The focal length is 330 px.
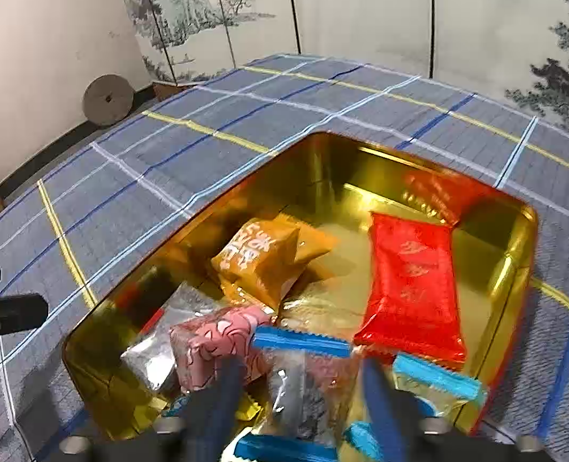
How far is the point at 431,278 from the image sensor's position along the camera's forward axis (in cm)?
17.3

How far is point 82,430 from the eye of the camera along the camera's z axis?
0.146m

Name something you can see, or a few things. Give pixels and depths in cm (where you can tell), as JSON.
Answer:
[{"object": "clear blue-ended snack pack", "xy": [307, 392]}, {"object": "gold tin", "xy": [515, 247], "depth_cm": 17.9}]

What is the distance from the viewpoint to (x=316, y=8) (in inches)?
37.88

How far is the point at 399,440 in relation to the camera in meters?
0.064

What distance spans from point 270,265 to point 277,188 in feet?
0.243

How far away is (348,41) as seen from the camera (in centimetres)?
98.8

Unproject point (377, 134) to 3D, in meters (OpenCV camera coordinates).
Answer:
(0.099, -0.106, 0.336)

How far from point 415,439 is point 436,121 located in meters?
0.379

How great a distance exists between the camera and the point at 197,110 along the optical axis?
0.471 meters

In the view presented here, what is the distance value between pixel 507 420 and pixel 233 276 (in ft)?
0.563

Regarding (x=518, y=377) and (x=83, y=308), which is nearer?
(x=518, y=377)

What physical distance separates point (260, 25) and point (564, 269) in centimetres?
137.7

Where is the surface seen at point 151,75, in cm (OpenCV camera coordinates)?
(-92.1, -110.5, 197.2)

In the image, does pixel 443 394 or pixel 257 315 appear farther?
pixel 257 315

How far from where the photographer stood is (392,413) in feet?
0.244

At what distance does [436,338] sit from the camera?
149 mm

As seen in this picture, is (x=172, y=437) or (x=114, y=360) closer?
(x=172, y=437)
